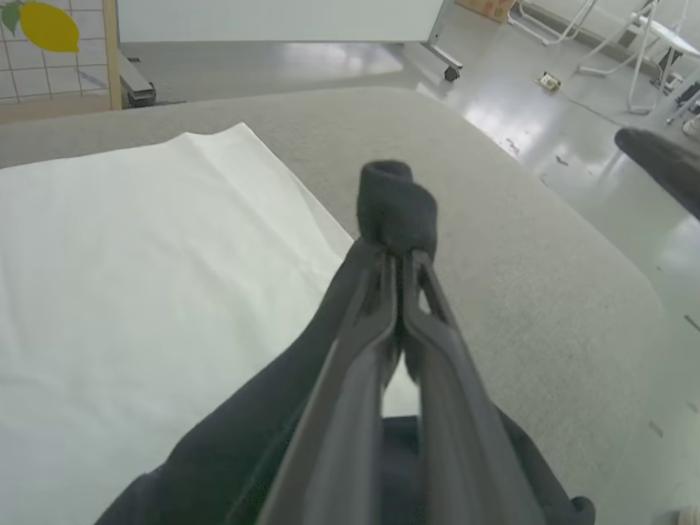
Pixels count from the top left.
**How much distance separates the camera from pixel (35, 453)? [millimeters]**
Around 187 mm

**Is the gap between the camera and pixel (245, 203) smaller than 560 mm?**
Yes

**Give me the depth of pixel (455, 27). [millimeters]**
Around 1976 mm

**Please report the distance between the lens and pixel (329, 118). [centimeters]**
Around 44.5 cm

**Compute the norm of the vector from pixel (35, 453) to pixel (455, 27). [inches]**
Around 90.7 in

